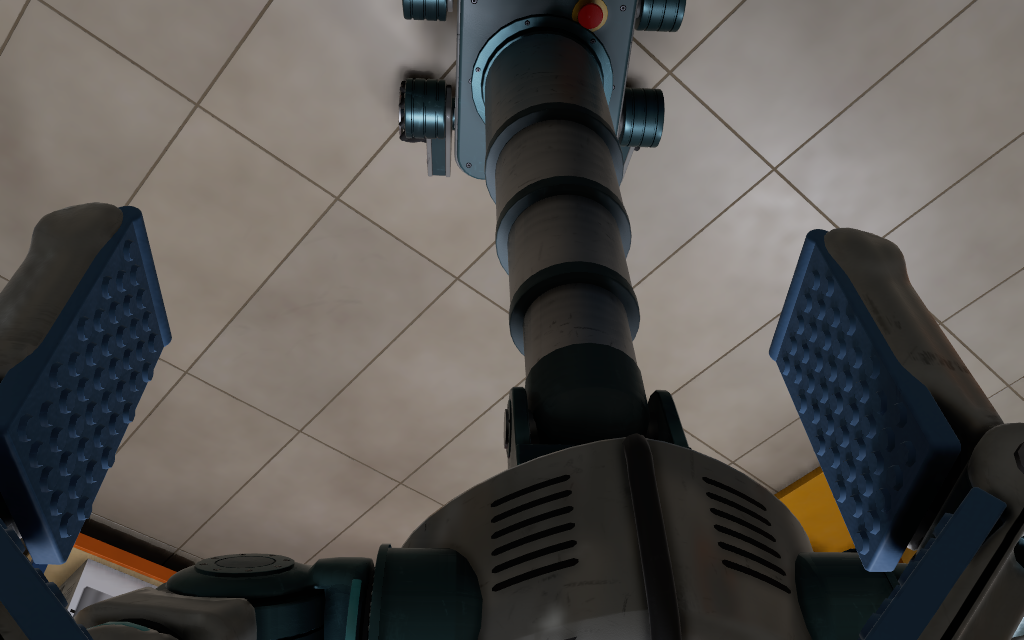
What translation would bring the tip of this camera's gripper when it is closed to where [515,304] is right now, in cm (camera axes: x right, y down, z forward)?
(0.8, -0.8, 66.6)

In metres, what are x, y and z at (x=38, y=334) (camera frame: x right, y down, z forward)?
(-0.055, 0.002, 0.102)

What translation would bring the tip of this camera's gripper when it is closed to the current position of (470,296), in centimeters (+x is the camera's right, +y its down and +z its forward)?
(-8.7, -4.6, 182.3)

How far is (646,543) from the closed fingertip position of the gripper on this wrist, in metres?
0.368

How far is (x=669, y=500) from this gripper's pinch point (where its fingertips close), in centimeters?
39.7

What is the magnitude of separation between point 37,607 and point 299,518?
2.473 m

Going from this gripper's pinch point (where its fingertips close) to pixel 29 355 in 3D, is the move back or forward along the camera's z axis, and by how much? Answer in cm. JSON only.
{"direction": "back", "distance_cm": 3.6}

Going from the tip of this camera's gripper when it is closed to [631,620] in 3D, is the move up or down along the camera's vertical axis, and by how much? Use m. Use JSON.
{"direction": "down", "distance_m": 0.160}

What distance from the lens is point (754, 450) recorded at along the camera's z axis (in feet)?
7.588

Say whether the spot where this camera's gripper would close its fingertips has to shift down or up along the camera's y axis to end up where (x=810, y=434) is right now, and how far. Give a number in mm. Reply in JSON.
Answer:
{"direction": "down", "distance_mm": 23}

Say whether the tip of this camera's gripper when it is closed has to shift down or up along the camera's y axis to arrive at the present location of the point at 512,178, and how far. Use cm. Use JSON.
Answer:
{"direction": "up", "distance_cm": 14.4}

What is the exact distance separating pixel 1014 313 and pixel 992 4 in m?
0.781

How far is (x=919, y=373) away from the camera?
0.106 m

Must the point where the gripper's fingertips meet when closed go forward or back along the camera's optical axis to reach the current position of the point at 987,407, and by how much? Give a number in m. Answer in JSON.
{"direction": "back", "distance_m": 0.033}

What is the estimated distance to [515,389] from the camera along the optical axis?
0.702 meters

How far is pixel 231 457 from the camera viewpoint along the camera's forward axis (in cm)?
226.6

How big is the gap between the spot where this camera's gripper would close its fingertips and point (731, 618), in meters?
0.385

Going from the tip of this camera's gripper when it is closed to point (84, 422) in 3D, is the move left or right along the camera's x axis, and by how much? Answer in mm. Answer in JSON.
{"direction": "left", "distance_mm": 48}

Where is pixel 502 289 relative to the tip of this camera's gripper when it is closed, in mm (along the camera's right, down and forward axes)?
(-16, -61, 1813)

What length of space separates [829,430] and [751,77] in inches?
64.97
